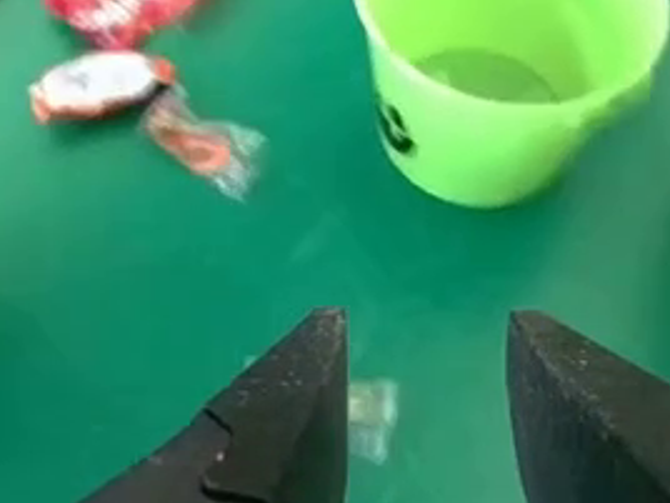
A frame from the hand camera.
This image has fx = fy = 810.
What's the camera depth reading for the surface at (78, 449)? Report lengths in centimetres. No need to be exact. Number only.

39

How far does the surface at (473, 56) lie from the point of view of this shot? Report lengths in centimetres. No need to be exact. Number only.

49

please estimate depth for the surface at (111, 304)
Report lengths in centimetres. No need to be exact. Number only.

42

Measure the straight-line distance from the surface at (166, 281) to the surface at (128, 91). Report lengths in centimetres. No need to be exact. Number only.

11

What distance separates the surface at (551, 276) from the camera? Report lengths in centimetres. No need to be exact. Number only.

43

